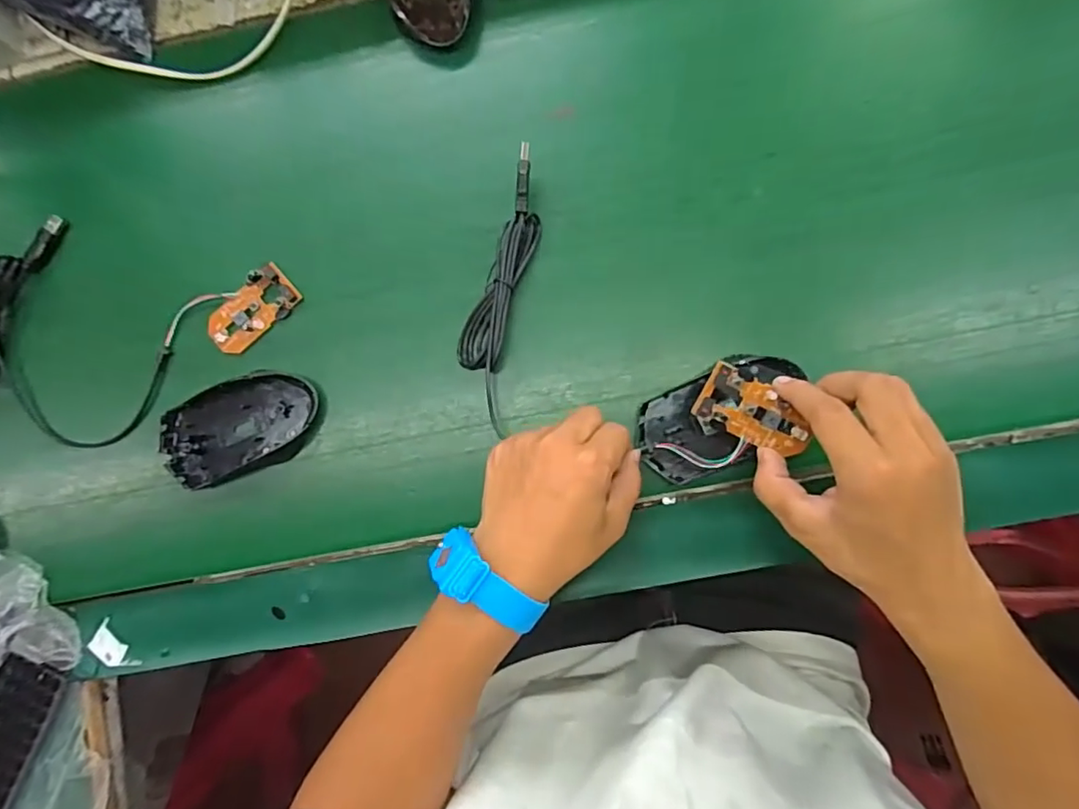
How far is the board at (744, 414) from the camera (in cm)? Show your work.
Endpoints: (700, 390), (811, 437)
True size ≈ 7.2 cm
Size in the image = √((811 - 700)² + (437 - 390)²) = 121 px
Focal length ≈ 570 px
Distance from the camera = focal length × true size / size in the image = 570 × 7.2 / 121 = 33.9 cm
